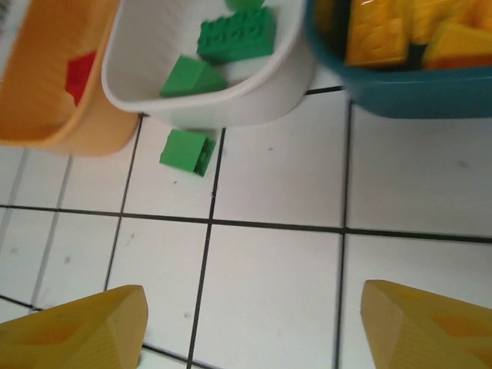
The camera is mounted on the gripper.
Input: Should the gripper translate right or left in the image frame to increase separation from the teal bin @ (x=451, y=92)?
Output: left
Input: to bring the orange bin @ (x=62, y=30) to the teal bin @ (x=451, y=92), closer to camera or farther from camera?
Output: closer
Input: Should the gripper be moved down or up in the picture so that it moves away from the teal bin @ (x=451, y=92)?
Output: down
